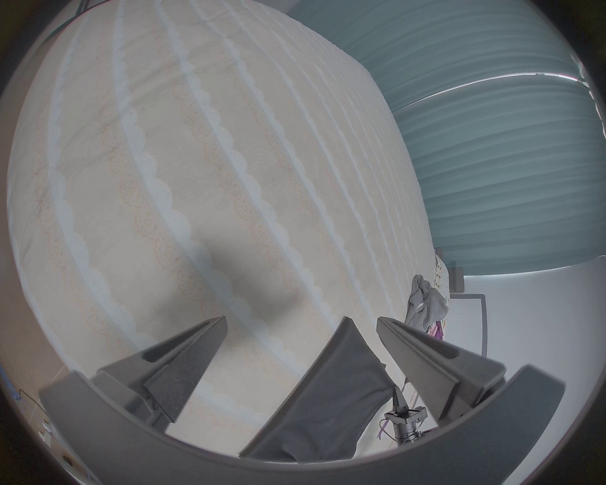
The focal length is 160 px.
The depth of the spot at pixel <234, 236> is 13.8 centimetres.
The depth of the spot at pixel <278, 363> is 14.9 centimetres.
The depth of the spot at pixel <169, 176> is 10.3 centimetres.
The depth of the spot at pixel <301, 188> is 19.7 centimetres.
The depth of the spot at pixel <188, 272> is 10.9 centimetres.
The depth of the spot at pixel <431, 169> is 106.4 centimetres.
